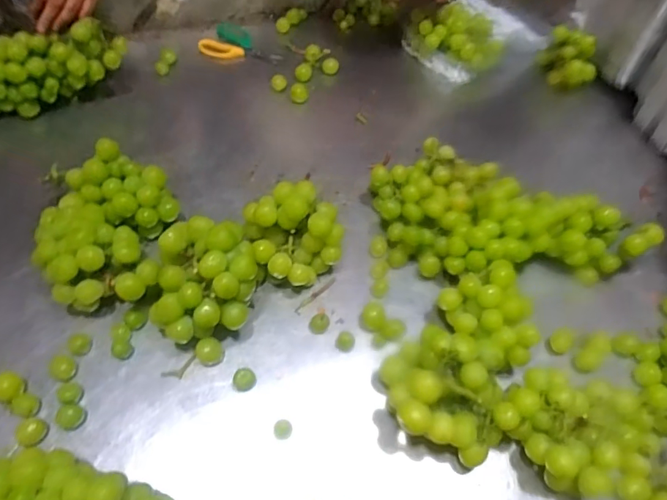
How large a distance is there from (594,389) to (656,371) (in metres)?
0.106

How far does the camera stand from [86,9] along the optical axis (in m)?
0.711

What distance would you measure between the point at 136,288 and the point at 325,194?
0.935 ft

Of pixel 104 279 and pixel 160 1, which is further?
pixel 160 1

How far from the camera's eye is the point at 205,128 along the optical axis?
0.828m

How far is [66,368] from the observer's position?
1.623 ft

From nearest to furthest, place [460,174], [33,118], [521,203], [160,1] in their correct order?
1. [521,203]
2. [460,174]
3. [33,118]
4. [160,1]

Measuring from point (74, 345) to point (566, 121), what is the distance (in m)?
0.887

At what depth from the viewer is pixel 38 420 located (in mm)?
463

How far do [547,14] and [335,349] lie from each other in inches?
39.11

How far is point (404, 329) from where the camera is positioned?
0.551 meters

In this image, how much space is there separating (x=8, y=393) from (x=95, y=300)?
120 millimetres

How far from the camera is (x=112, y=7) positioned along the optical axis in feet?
2.602

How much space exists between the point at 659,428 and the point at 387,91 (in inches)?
25.03

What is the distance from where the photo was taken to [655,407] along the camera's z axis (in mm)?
498

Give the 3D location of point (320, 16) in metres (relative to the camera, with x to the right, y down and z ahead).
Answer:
(-0.025, -0.451, 0.908)

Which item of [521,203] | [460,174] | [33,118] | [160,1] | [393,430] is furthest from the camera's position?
[160,1]

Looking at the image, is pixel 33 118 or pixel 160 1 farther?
pixel 160 1

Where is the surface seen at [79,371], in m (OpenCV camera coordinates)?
(-0.270, 0.129, 0.499)

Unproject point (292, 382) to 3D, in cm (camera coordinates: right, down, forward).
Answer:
(-4.6, 14.7, 52.0)

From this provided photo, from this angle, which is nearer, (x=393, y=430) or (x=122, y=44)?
(x=393, y=430)

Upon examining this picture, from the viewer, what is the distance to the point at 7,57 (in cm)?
64.1

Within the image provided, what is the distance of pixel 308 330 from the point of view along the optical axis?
542 millimetres
